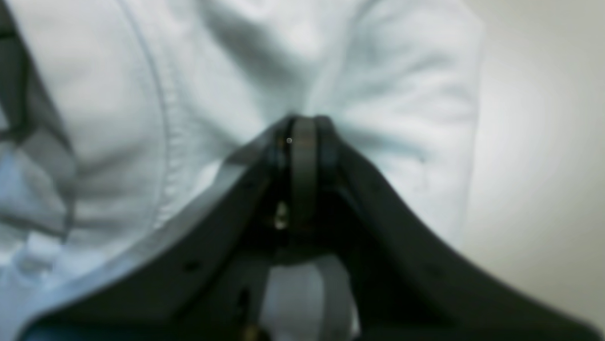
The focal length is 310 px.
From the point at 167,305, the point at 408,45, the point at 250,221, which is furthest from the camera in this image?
the point at 408,45

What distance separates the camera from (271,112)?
0.128 m

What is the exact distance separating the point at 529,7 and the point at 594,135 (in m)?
0.075

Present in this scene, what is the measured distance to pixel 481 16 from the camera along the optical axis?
15.3 cm

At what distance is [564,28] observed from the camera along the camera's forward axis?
0.522 ft

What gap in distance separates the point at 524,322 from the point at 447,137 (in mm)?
92

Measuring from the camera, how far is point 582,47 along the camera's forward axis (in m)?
0.160

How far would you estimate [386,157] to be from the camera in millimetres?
126

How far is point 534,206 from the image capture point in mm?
152

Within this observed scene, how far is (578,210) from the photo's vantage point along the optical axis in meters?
0.155

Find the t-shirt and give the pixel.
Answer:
(230, 54)

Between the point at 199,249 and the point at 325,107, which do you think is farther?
the point at 325,107

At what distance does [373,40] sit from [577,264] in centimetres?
15.0

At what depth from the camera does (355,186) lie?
81mm

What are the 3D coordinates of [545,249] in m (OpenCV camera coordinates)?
(0.120, 0.039, 0.152)

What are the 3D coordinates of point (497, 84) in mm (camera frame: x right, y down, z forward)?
(97, -43, 152)

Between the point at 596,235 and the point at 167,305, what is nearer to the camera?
the point at 167,305
